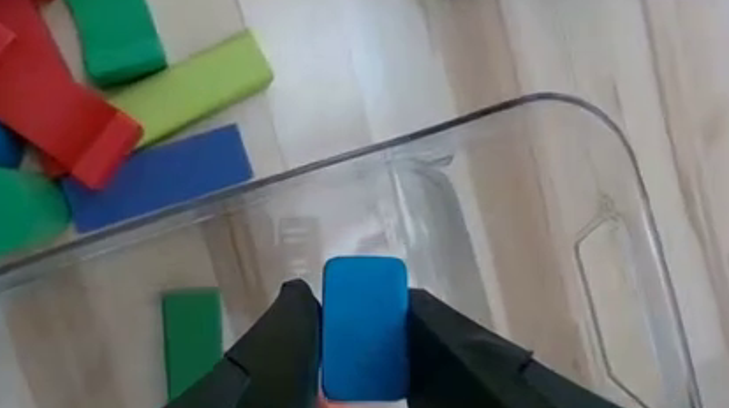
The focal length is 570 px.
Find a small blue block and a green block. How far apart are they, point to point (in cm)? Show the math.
Small blue block: pixel (363, 326), depth ≈ 9.8 cm
Green block: pixel (194, 340), depth ≈ 24.7 cm
Offset across the image ≈ 6.8 cm
Depth offset = 24.7 − 9.8 = 14.9 cm
Straight-line distance = √(offset across the image² + depth offset²) = √(6.8² + 14.9²) = 16.4 cm
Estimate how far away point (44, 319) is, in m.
0.242
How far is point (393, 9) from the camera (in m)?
0.265
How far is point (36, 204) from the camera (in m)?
0.193
